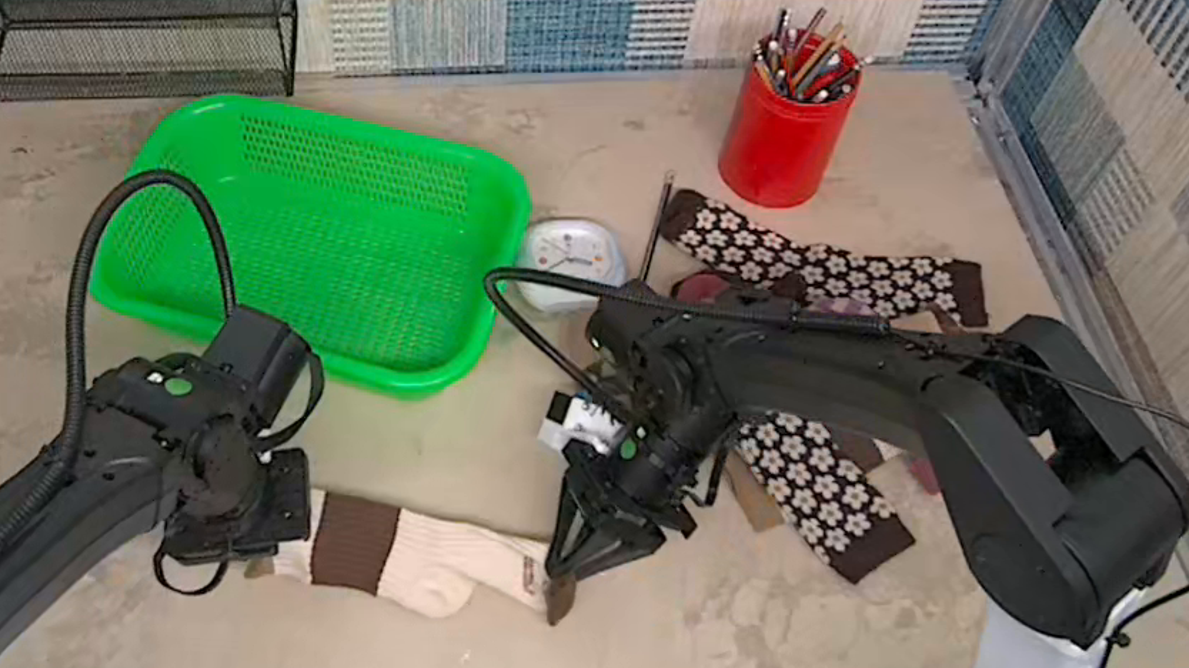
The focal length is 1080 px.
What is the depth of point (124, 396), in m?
0.609
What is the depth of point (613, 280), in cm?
101.9
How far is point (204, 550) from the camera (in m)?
0.746
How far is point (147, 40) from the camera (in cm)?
120.9
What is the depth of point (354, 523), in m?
0.869
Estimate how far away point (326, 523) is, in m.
0.857
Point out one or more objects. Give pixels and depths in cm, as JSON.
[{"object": "red pencil cup", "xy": [788, 124], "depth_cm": 104.3}]
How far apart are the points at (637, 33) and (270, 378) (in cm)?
69.5
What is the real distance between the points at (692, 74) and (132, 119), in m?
0.643
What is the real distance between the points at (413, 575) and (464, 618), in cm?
5.3
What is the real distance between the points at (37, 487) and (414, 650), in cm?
42.2
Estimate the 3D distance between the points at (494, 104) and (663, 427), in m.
0.510
